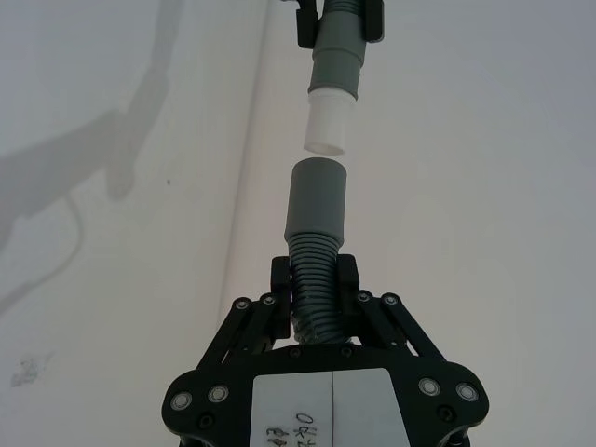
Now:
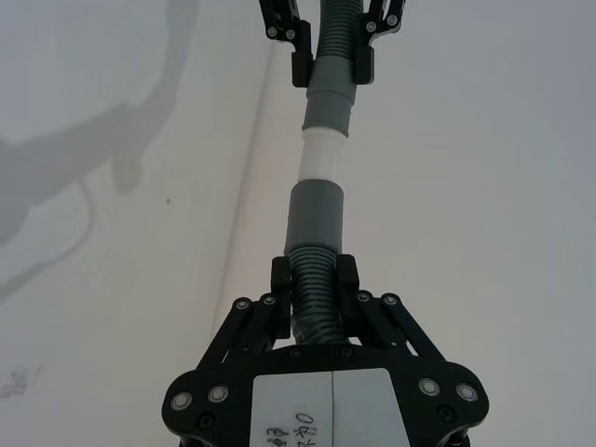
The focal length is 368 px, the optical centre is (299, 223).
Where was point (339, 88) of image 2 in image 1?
[348, 45]
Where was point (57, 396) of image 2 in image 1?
[68, 383]
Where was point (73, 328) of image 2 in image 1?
[79, 314]
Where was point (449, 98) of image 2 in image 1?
[449, 66]
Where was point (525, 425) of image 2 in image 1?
[534, 391]
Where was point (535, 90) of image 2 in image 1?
[538, 54]
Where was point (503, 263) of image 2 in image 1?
[508, 232]
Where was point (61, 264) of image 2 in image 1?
[64, 249]
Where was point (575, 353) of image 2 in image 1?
[582, 319]
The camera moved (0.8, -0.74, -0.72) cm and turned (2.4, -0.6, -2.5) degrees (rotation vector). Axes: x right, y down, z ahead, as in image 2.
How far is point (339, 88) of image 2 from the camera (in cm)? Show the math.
In image 1: (348, 45)
Lens distortion: small
Without the rotation = (348, 45) rotated by (-2.4, 0.6, 2.5) degrees = (358, 66)
Parallax in y = 66 - 88 = -22 px
Pixels from centre = 66 - 223 = -157 px
Depth = (focal length · move down - pixels from centre · move ahead) / parallax = (368 · (-0.74) - (-157) · (-0.72)) / (-22) = (-272.32 - 113.04) / (-22) = -385.36 / (-22) = 17.5 cm
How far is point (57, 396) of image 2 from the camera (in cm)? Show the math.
In image 1: (68, 383)
Lens distortion: small
Without the rotation = (68, 383) rotated by (-2.4, 0.6, 2.5) degrees = (62, 390)
Parallax in y = 390 - 396 = -6 px, too small to triangulate
Depth by eye ≈ 24.0 cm
